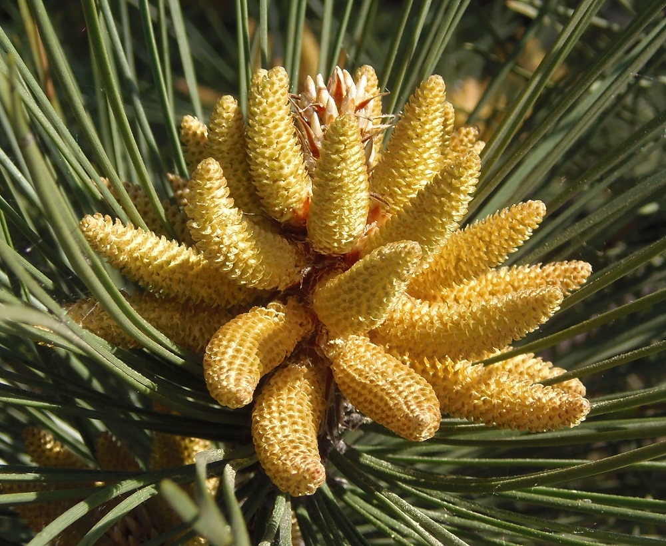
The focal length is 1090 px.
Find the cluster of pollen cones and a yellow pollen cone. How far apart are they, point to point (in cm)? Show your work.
Cluster of pollen cones: pixel (340, 270), depth: about 16.1 cm
Yellow pollen cone: pixel (465, 325), depth: about 14.6 cm
Offset across the image: about 1.8 cm
Depth offset = 16.1 - 14.6 = 1.5 cm
Straight-line distance = sqrt(offset across the image^2 + depth offset^2) = sqrt(1.8^2 + 1.5^2) = 2.3 cm
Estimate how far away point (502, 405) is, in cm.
15.0
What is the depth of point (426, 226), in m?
0.147
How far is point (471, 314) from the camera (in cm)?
14.6
